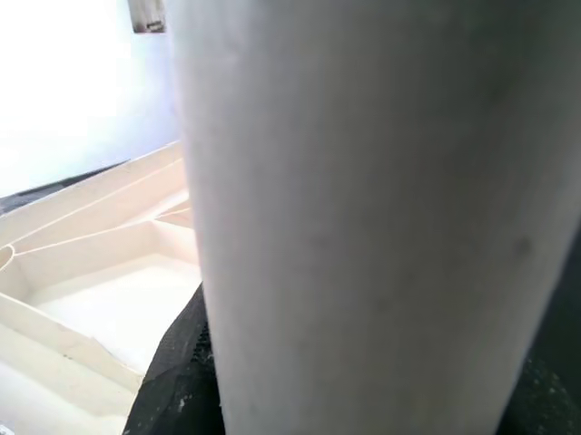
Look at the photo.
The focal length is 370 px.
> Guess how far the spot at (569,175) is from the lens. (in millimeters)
I'd say 50 millimeters.
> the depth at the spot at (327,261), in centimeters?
5.0 centimeters.
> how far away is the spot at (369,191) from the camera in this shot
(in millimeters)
Approximately 46 millimeters.
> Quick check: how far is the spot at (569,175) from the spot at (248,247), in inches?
About 1.8 inches apart.
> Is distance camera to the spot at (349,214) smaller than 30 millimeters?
no
